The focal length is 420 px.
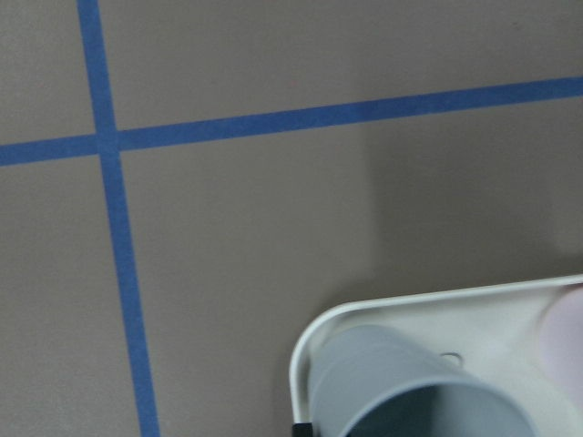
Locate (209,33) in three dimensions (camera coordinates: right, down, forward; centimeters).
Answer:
(-4.0, -9.0, 20.4)

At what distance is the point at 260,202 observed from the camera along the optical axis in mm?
212

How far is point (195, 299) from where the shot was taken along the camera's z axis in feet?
0.704

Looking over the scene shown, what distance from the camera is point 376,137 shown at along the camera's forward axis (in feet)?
0.691

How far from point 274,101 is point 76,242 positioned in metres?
0.120

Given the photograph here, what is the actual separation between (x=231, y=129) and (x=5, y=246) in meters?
0.126

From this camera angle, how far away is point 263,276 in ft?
0.704

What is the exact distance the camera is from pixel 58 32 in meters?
0.201

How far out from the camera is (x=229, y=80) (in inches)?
8.10

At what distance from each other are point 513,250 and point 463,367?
2.57 inches

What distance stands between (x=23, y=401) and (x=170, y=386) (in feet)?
0.249

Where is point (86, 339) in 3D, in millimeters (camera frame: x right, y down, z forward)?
(-104, 60, 214)

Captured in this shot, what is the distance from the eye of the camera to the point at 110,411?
21.8 cm

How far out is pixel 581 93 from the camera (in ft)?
0.695

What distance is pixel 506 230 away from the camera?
0.710 ft

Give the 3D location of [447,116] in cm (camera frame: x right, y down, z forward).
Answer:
(7.7, -5.2, 21.1)

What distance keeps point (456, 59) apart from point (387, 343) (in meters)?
0.142

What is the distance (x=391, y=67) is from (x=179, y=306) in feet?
0.520
